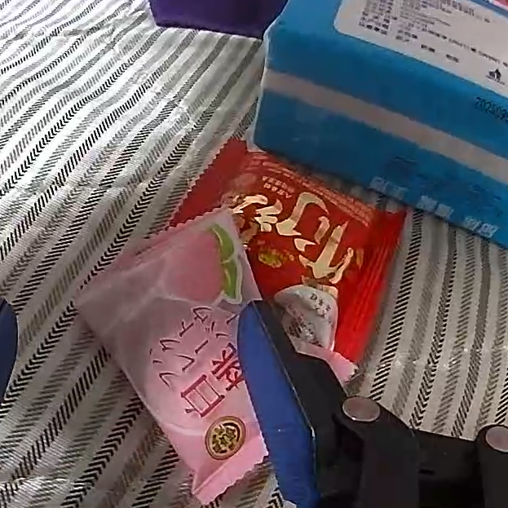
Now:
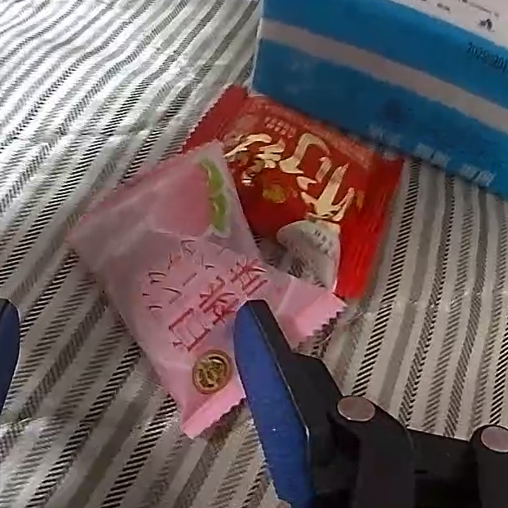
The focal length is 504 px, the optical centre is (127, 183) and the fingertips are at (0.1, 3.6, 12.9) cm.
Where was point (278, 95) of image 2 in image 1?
[280, 148]
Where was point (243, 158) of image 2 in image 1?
[240, 221]
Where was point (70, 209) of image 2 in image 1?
[68, 262]
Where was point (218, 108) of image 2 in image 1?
[220, 162]
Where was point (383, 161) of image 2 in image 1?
[385, 215]
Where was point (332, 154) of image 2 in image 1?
[331, 213]
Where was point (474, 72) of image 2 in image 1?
[481, 125]
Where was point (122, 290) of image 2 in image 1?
[132, 356]
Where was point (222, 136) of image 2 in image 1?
[222, 196]
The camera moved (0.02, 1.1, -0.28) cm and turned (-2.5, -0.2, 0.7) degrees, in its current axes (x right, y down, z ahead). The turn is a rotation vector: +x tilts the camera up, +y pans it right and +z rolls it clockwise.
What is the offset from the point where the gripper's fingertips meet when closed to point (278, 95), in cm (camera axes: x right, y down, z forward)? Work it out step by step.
Match in image 1: (280, 148)
Lens distortion: small
Without the rotation = (280, 148) rotated by (2.5, 0.2, -0.7) degrees = (282, 124)
Disparity in y = 124 - 95 = 29 px
Pixels from centre = 124 - 183 = -59 px
Depth = (focal length × move down - pixels from centre × move ahead) / disparity = (504 × 1.1 - (-59) × (-0.28)) / 29 = (554.4 - 16.52) / 29 = 537.88 / 29 = 18.5 cm
Right of the camera ≈ 5.8 cm
Down from the camera ≈ -3.4 cm
From the fingertips = (right, down, depth) - fingertips = (5.8, -3.4, 18.5) - (0.1, 3.6, 12.9) = (5.7, -7.0, 5.6) cm
Between the fingers? no
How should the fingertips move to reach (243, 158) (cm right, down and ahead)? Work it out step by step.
Match in image 1: (240, 221)
Lens distortion: small
Without the rotation = (240, 221) rotated by (2.5, 0.2, -0.7) degrees = (242, 198)
Disparity in y = 198 - 158 = 40 px
Pixels from centre = 198 - 183 = 15 px
Depth = (focal length × move down - pixels from centre × move ahead) / disparity = (504 × 1.1 - 15 × (-0.28)) / 40 = (554.4 - (-4.2)) / 40 = 558.6 / 40 = 14.0 cm
Right of the camera = (x - centre x) × depth / focal length = (243 - 127) × 14.0 / 504 = 3.2 cm
Down from the camera = (y - centre y) × depth / focal length = (158 - 183) × 14.0 / 504 = -0.7 cm
From the fingertips = (right, down, depth) - fingertips = (3.2, -0.7, 14.0) - (0.1, 3.6, 12.9) = (3.1, -4.3, 1.1) cm
Between the fingers? no
